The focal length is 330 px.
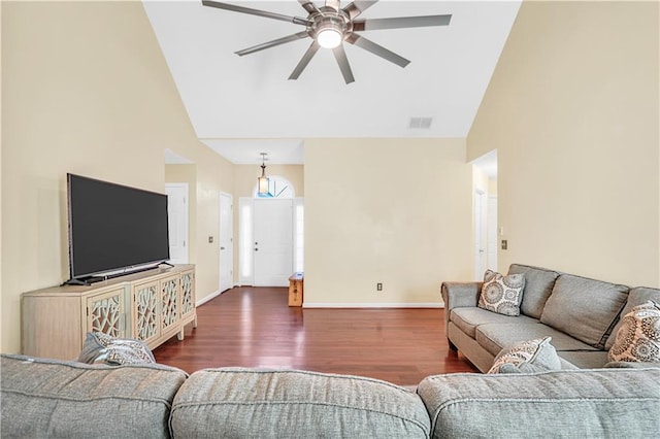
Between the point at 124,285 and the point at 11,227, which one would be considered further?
the point at 124,285

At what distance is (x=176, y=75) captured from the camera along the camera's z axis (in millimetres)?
4250

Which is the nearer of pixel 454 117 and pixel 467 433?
pixel 467 433

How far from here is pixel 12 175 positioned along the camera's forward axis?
84.7 inches

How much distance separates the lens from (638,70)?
2238mm

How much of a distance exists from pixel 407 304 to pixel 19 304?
4460 mm

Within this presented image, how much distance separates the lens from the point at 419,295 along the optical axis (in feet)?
16.8

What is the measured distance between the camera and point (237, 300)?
5574mm

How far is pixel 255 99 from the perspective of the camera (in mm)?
4555

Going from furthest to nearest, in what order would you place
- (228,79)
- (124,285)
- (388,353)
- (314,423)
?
(228,79), (388,353), (124,285), (314,423)

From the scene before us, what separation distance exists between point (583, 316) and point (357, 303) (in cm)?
316

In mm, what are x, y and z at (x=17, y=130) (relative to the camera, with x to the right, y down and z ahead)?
(-2088, -595, 2182)

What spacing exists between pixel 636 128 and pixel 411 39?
247 cm

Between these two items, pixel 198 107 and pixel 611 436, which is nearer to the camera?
pixel 611 436

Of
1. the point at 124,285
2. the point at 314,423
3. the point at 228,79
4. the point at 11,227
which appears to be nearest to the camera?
the point at 314,423

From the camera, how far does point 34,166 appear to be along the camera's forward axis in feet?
7.59

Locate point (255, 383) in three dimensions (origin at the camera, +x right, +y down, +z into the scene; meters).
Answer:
(-0.18, 0.39, 0.78)

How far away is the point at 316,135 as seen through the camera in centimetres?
510

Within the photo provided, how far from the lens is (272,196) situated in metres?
7.02

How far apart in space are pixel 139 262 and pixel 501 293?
3.54m

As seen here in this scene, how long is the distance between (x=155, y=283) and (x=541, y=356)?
320 cm

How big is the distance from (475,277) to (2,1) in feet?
20.7

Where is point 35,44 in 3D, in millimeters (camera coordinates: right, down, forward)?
(-2085, -1238, 2316)
